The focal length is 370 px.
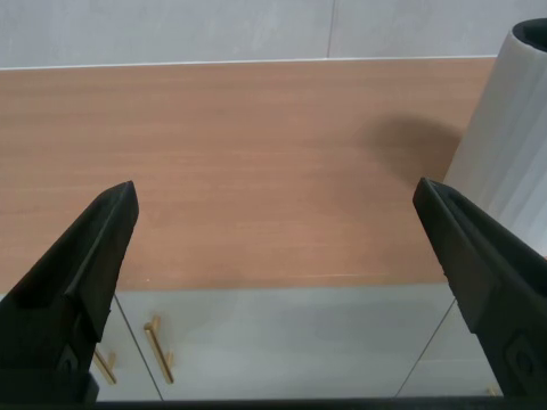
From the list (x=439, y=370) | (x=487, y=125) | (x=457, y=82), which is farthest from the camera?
(x=457, y=82)

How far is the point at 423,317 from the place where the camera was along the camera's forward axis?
1.516 ft

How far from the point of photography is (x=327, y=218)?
435 millimetres

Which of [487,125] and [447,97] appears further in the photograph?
[447,97]

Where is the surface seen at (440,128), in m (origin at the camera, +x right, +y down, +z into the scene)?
(0.268, -0.124, 0.611)

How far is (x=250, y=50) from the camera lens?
80.0 centimetres

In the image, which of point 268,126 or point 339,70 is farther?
point 339,70

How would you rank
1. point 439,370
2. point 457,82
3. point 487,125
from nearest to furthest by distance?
point 487,125, point 439,370, point 457,82

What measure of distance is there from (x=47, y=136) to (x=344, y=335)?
530 millimetres

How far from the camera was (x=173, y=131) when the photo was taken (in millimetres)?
575

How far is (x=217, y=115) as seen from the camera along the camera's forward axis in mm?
619

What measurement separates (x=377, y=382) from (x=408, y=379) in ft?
0.17

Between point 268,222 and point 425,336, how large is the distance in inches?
10.75

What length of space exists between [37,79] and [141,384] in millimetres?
634

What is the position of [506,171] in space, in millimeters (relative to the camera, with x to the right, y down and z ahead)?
(227, -33, 371)

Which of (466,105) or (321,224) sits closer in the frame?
(321,224)

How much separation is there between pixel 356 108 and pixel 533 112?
1.139ft

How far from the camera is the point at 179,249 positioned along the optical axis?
386mm

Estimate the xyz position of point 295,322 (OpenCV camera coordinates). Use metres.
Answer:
(0.026, 0.141, 0.443)

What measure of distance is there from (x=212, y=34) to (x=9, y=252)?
58.8 centimetres

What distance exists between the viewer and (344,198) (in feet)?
1.52

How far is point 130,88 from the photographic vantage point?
701mm

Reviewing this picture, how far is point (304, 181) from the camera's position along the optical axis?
487mm
